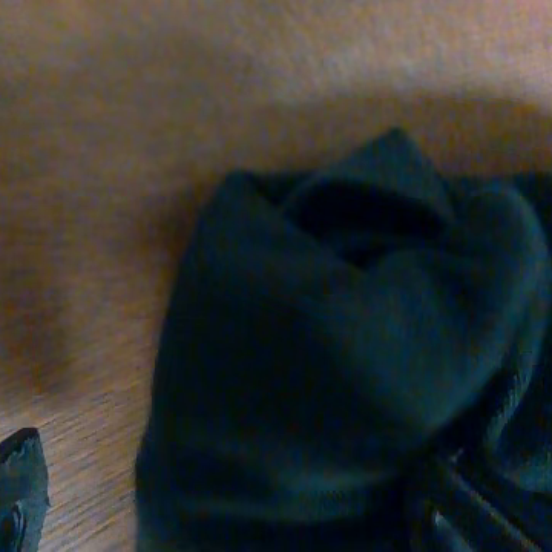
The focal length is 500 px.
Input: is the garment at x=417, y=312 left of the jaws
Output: No.
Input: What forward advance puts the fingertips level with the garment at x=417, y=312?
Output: The garment at x=417, y=312 is 0.8 centimeters ahead.
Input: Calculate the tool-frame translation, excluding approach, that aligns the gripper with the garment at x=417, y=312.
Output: You'd move 3.6 centimeters right and 2.6 centimeters up.
